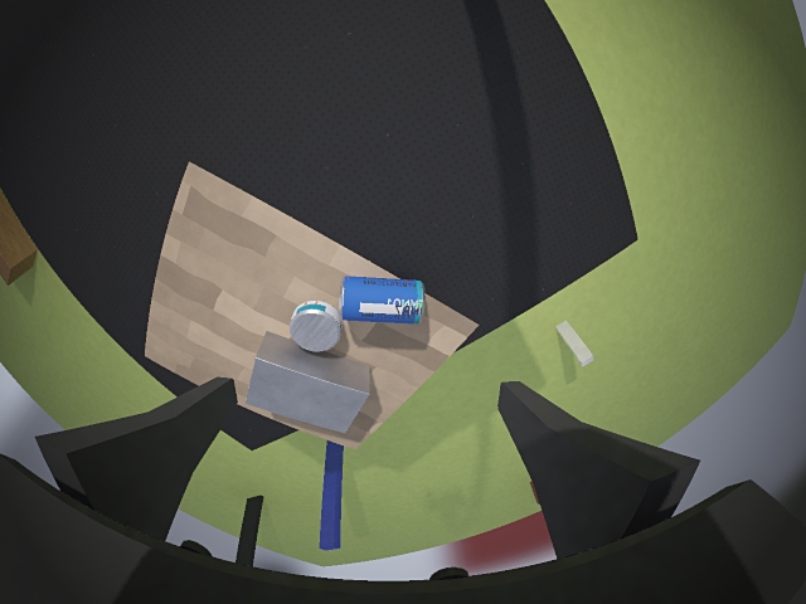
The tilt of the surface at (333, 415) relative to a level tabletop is 0 degrees.
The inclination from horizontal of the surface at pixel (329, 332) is 0 degrees.
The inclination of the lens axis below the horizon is 58 degrees.
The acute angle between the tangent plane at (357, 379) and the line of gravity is 0 degrees.
